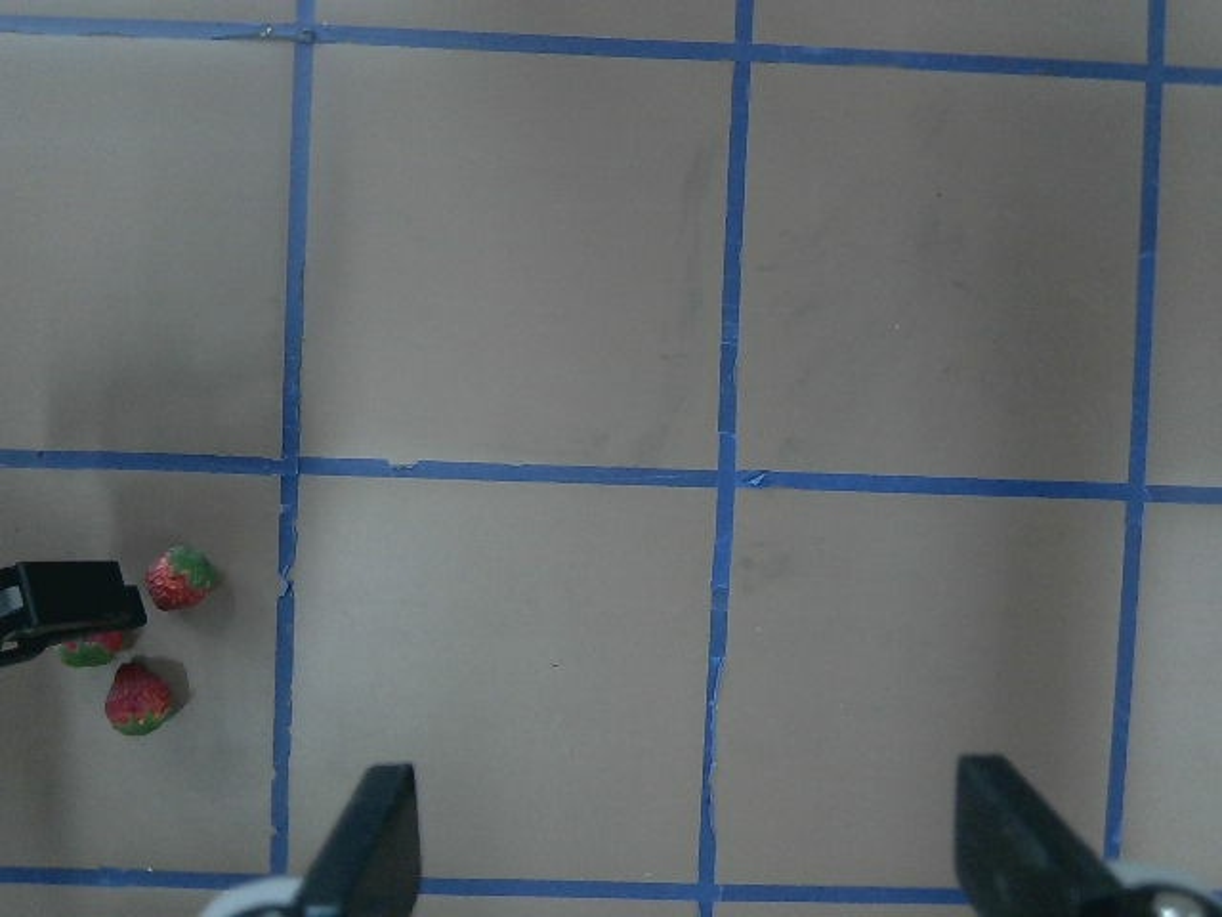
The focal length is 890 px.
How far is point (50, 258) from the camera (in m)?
0.487
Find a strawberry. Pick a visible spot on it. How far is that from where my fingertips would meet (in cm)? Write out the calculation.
Where the fingertips would meet: at (680, 781), depth ≈ 16.0 cm
Strawberry: at (142, 698), depth ≈ 47.4 cm
Ahead = object depth − fingertip depth = 47.4 − 16.0 = 31.4 cm
Right of the fingertips ≈ -26.5 cm
Down from the fingertips ≈ 6.9 cm
Straight-line distance = √(ahead² + right² + down²) = √(31.4² + (-26.5)² + 6.9²) = 41.7 cm
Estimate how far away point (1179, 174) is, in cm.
50.2
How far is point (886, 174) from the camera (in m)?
0.499
